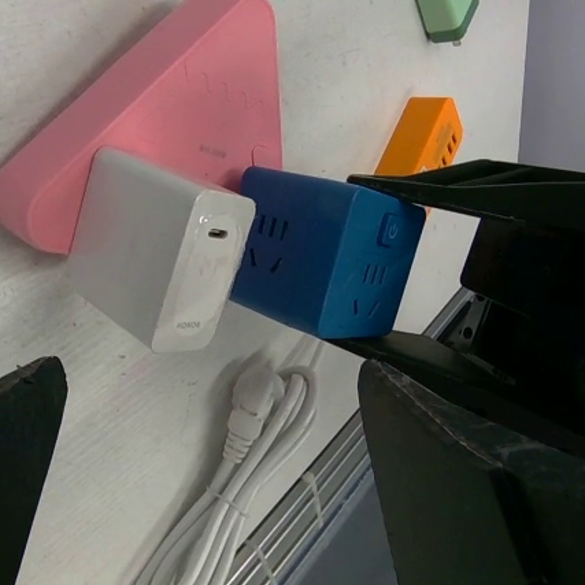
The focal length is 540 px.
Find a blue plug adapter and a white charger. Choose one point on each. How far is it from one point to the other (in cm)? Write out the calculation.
Blue plug adapter: at (329, 244), depth ≈ 19.9 cm
White charger: at (159, 244), depth ≈ 16.8 cm
Gap across the image ≈ 5.9 cm
Depth gap = 19.9 − 16.8 = 3.1 cm
Distance = √(gap across the image² + depth gap²) = √(5.9² + 3.1²) = 6.7 cm
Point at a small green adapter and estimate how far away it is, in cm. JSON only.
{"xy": [448, 2], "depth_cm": 38.0}
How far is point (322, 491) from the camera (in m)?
0.478
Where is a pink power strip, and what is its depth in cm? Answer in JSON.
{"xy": [187, 102], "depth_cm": 20.9}
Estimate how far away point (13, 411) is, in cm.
11.7
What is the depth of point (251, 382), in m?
0.325
